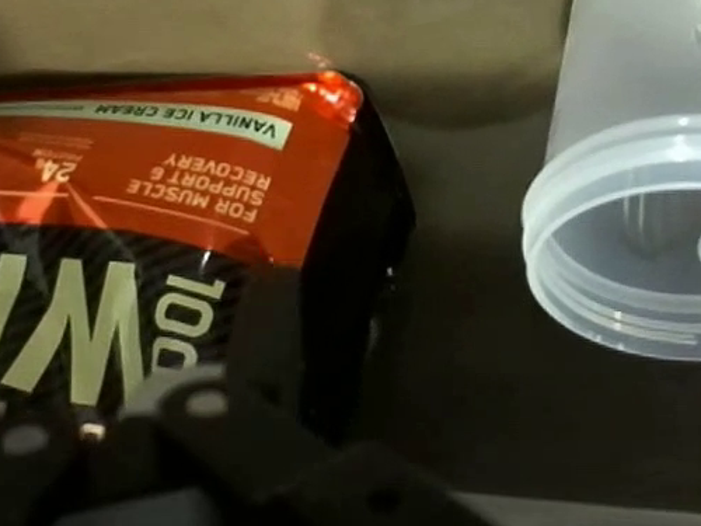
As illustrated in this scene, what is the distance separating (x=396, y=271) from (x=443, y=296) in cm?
3.3

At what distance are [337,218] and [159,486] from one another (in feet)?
0.990

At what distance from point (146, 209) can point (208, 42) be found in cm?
8.3

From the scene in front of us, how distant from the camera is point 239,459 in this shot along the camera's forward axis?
0.108 metres

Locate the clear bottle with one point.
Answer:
(698, 79)

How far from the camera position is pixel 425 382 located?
643mm

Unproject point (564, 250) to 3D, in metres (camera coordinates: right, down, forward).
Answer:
(0.062, -0.004, 0.294)

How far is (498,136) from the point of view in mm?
443

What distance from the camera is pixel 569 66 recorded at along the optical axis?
0.973 ft

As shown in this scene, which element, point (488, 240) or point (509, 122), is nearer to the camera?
point (509, 122)

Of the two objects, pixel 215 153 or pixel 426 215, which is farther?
pixel 426 215

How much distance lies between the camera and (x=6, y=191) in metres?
0.407

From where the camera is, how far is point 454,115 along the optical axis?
43.8cm

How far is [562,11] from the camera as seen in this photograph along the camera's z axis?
0.377m

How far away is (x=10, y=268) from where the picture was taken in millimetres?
403

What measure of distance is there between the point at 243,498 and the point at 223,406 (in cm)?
1.9

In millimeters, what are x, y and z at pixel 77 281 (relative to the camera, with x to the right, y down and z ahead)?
(-102, 6, 391)

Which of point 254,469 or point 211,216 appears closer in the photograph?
point 254,469
